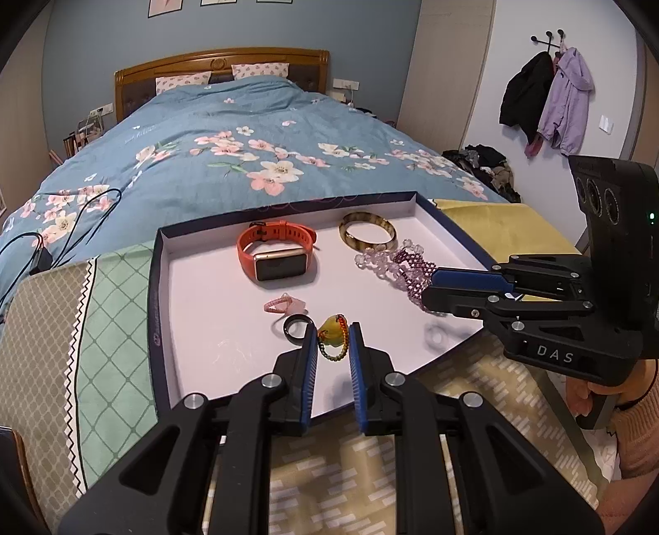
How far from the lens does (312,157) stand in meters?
0.622

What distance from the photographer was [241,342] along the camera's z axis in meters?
0.161

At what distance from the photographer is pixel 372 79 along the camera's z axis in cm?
190.4

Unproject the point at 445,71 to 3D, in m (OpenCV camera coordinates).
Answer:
(0.977, -1.661, 1.516)

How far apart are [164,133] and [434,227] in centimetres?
83.5

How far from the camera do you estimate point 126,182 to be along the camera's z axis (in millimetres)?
460

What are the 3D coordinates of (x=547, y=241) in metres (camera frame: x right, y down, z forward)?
(0.403, -0.048, 0.343)

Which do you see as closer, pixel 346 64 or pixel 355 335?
pixel 355 335

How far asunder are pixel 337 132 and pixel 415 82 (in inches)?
69.44

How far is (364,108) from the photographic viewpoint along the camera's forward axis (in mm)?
2112

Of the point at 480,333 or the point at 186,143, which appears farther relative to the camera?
the point at 186,143

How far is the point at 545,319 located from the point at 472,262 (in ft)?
0.545

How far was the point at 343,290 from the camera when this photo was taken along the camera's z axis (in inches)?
8.15

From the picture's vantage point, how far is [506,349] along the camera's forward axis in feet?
0.318

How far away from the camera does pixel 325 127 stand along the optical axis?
36.96 inches

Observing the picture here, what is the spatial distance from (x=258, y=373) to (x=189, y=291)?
91mm

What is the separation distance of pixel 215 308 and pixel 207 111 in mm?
1123

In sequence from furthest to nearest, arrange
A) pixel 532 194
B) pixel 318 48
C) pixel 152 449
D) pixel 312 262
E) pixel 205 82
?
pixel 318 48
pixel 205 82
pixel 532 194
pixel 312 262
pixel 152 449

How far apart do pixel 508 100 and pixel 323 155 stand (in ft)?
4.626

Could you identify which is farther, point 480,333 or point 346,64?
point 346,64

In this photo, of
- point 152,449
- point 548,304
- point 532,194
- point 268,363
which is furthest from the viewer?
point 532,194

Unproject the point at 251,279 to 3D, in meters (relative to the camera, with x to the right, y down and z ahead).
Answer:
(-0.064, 0.009, 0.202)

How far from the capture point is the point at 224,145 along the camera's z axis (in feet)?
1.785
